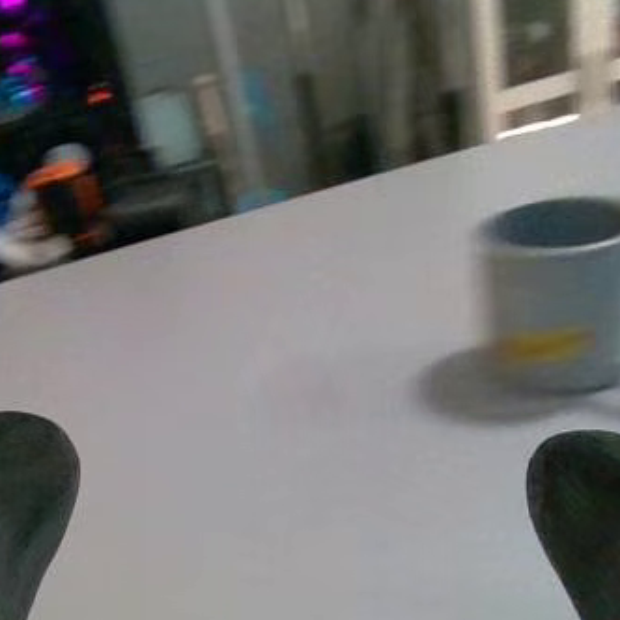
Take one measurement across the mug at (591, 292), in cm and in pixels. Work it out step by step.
Physical span ≈ 9.5 cm
Edge pixels: (576, 196), (606, 386)
Apparent span = √((606 - 576)² + (386 - 196)²) = 192 px
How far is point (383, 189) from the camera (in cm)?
80.8
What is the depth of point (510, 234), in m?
0.394
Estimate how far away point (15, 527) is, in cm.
8.5
